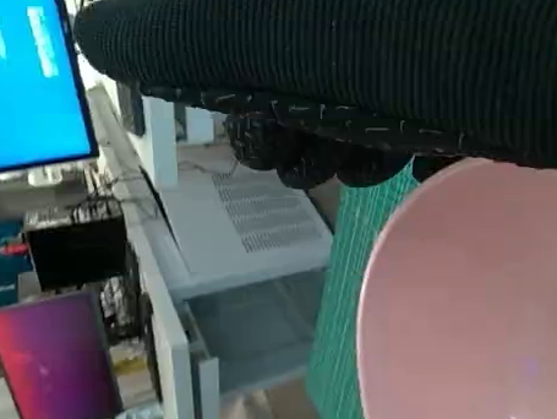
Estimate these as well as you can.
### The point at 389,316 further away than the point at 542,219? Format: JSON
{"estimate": true}

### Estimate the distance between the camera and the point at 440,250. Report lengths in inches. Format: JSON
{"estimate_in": 6.4}

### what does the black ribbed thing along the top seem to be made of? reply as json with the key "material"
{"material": "fabric"}

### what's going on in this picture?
a tilted view of an office-like room with screens and a pale cabinet, with a black ribbed sleeve-like thing, a green panel-like object and a round pink object up close.

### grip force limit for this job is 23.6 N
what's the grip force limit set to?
the grip force limit is 23.6 N.

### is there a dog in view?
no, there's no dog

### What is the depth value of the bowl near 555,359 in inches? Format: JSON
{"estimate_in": 6.6}

